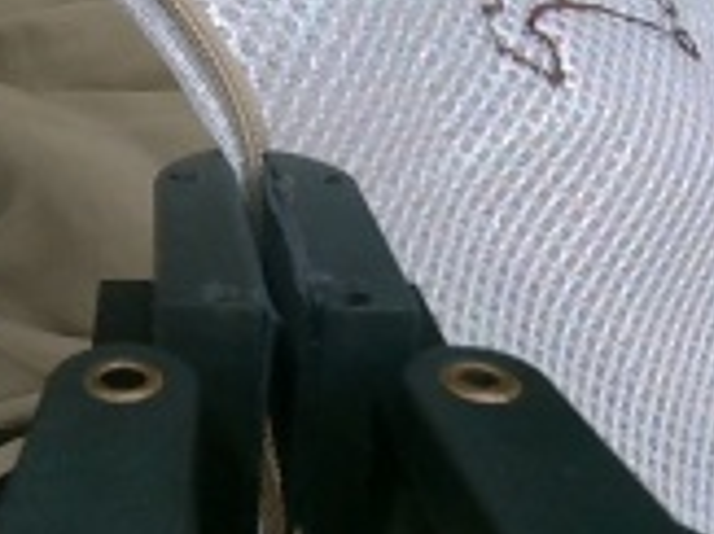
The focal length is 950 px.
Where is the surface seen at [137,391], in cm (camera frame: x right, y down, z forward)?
(-1.6, 0.9, 7.0)

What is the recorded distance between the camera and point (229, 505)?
0.271 feet

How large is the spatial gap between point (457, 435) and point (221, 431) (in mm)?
22

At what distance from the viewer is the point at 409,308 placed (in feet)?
0.27

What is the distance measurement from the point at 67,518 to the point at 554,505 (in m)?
0.03

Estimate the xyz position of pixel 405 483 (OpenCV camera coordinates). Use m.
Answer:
(0.003, 0.017, 0.079)

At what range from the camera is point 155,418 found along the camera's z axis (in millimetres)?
68

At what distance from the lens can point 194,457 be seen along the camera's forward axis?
0.07 metres

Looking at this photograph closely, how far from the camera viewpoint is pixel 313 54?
15.3 centimetres

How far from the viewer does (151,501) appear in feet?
0.20

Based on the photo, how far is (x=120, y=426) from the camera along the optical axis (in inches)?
2.62

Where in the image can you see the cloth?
[37, 137]

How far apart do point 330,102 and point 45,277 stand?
0.06 meters

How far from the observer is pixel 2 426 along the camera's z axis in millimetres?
173
